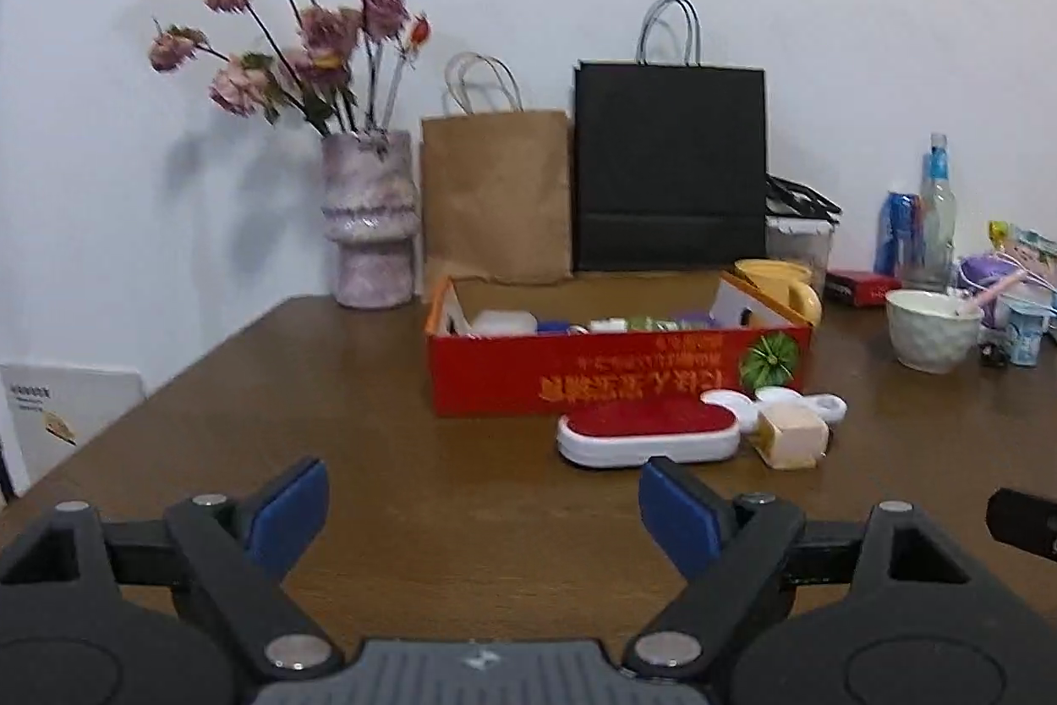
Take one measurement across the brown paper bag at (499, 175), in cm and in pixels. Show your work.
Physical size ≈ 20.7 cm
Endpoints: (422, 176), (568, 175)
Apparent size = √((568 − 422)² + (176 − 175)²) = 146 px
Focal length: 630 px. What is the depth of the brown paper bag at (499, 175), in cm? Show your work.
Distance = focal length × physical size / apparent size = 630 × 20.7 / 146 = 89.3 cm
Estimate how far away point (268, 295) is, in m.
0.991
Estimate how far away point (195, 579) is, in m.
0.073
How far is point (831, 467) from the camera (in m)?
0.396
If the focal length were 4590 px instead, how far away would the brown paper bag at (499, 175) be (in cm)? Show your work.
Distance = focal length × physical size / apparent size = 4590 × 20.7 / 146 = 650.8 cm
